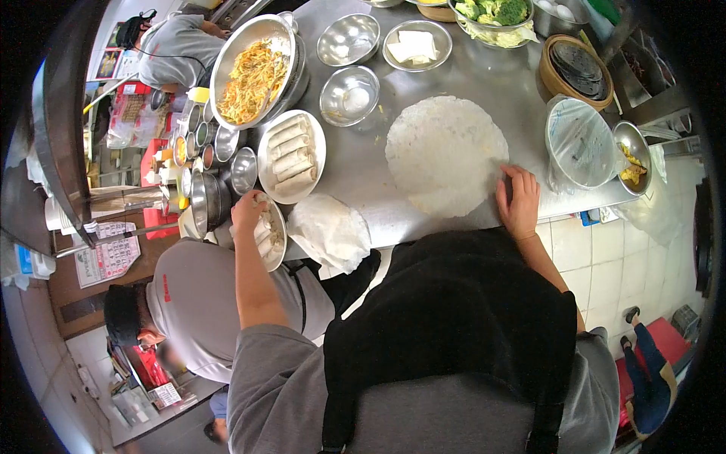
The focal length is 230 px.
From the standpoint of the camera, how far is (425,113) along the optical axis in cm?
42.8

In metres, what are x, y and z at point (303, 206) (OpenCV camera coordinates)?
(-0.141, -0.080, 0.616)

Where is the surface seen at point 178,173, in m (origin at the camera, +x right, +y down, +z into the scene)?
(-0.837, -0.295, 0.838)

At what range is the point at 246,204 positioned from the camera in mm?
543

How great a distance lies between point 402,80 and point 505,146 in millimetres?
267

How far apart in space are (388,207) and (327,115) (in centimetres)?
26.3

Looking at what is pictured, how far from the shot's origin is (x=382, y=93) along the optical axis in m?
0.469

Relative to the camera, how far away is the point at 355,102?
49.5cm

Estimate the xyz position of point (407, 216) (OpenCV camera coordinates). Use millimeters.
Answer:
(111, -44, 500)

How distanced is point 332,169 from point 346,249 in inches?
7.97

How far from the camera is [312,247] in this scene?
2.061 ft

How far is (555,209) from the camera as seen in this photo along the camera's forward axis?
338 millimetres

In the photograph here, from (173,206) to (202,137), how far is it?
662 mm

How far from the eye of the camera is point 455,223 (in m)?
0.451

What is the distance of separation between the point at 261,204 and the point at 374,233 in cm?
31.4

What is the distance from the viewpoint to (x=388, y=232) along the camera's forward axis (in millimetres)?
529

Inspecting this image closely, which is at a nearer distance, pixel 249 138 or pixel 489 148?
pixel 489 148

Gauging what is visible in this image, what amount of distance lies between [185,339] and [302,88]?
731 mm

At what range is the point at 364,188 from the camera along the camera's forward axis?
530 mm
